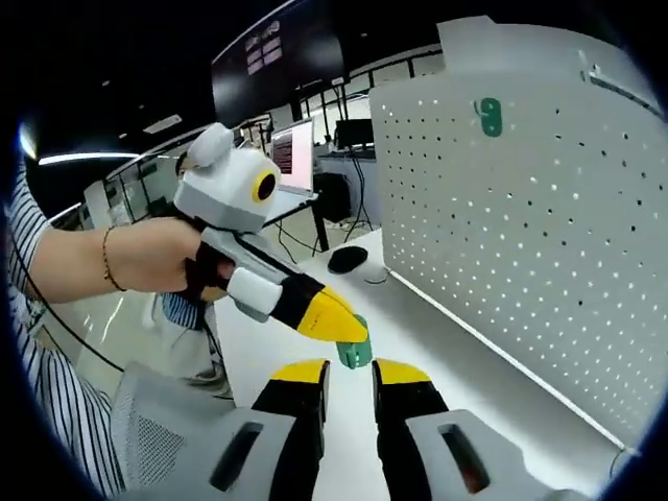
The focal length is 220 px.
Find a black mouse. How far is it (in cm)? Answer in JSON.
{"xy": [347, 259], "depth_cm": 52.2}
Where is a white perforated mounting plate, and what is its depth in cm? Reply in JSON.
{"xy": [522, 209], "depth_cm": 18.0}
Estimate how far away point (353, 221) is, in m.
2.49
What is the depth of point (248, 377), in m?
0.29
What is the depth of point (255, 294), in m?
0.12
